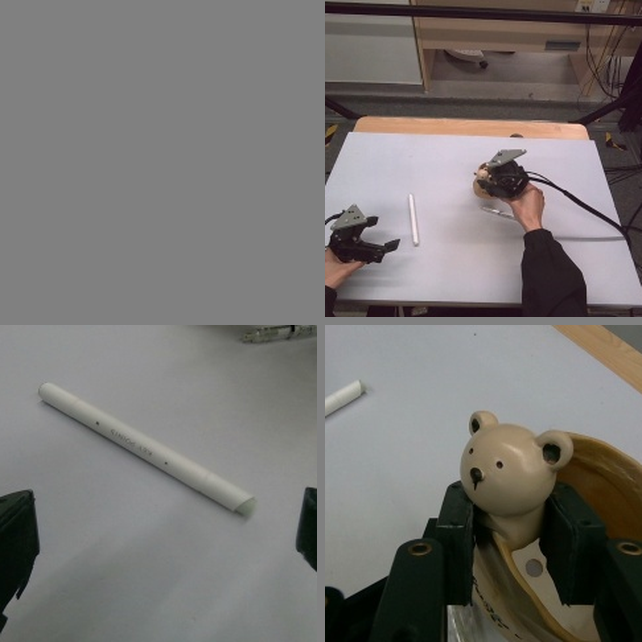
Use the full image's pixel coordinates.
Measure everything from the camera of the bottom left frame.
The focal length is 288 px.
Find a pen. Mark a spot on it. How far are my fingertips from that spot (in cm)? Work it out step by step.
Where the fingertips would meet: pixel (161, 502), depth ≈ 11.4 cm
Pen: pixel (148, 448), depth ≈ 16.1 cm
Forward = object depth - fingertip depth = 16.1 - 11.4 = 4.7 cm
Right of the fingertips ≈ -0.4 cm
Down from the fingertips ≈ -2.7 cm
Total distance = √(forward² + right² + down²) = √(4.7² + (-0.4)² + (-2.7)²) = 5.4 cm
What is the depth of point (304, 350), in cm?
27.2
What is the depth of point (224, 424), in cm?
19.6
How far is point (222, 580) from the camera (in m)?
0.133
